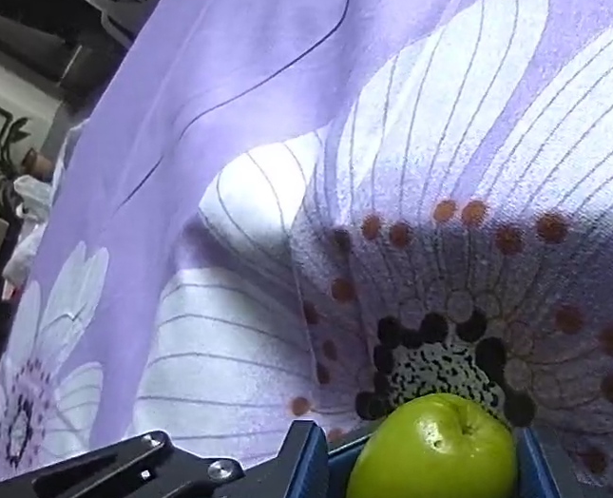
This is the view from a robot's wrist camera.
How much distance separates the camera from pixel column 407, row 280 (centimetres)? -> 13.1 cm
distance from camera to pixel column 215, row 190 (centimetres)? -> 20.1 cm
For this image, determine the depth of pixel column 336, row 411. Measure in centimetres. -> 16.0 cm
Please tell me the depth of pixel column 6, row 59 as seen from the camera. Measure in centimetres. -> 217.9 cm
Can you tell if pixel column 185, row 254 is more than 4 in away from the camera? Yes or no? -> yes
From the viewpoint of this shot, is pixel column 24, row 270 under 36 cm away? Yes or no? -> no
